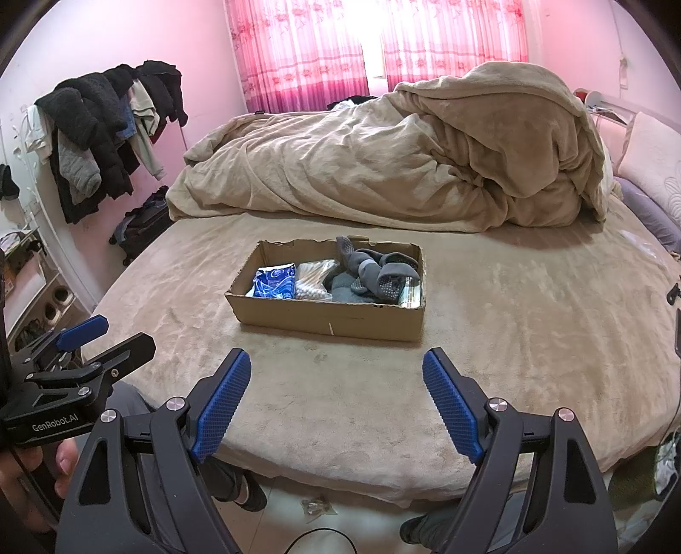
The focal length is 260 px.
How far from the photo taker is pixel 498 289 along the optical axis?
366mm

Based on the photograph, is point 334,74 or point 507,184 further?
point 334,74

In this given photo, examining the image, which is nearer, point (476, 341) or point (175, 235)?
point (476, 341)

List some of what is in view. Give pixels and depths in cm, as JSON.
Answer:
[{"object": "rumpled beige duvet", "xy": [404, 162], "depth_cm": 45.5}, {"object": "blue packet", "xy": [274, 281], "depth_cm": 35.2}, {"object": "open cardboard box", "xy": [327, 318], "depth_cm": 31.2}]

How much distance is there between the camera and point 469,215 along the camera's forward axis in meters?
0.494

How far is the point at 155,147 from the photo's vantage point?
1.383 metres

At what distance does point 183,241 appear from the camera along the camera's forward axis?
2.015 ft

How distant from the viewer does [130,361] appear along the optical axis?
0.370 ft

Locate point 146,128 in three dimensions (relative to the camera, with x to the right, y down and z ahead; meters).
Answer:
(-1.187, -0.939, 1.106)

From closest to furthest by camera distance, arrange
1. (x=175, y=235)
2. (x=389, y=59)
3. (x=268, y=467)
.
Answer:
1. (x=268, y=467)
2. (x=175, y=235)
3. (x=389, y=59)

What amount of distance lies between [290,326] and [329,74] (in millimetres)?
2771

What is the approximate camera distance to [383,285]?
315 mm

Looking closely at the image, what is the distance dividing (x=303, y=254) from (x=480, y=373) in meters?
0.308

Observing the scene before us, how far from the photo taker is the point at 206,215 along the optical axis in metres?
0.713

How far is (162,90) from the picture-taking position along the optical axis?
1103 mm

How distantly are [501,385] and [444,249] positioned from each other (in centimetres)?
28.0

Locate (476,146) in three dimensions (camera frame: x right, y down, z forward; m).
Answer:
(0.275, -0.262, 0.416)

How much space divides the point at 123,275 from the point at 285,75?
2.695m
